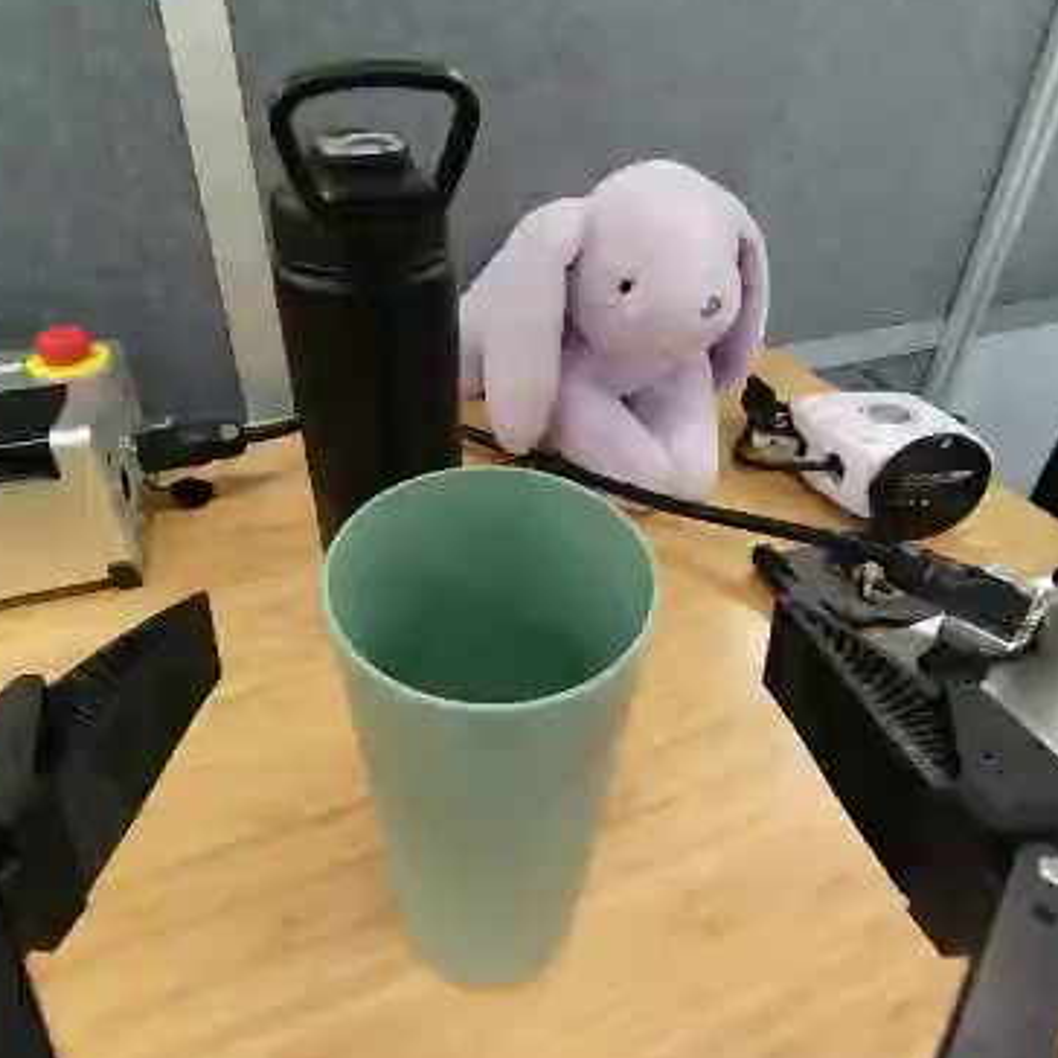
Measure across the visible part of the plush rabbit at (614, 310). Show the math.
Real span ≈ 19.3 cm
Opposite edges: (574, 461), (655, 160)
Apparent span = √((655 - 574)² + (461 - 160)²) = 312 px
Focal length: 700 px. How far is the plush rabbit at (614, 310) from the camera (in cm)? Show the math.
Distance = focal length × real span / apparent span = 700 × 19.3 / 312 = 43.3 cm
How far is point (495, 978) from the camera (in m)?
0.234
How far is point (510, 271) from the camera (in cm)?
42.6
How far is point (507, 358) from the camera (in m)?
0.427
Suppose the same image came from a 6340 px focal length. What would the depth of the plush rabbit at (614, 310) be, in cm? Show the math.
Distance = focal length × real span / apparent span = 6340 × 19.3 / 312 = 392.2 cm
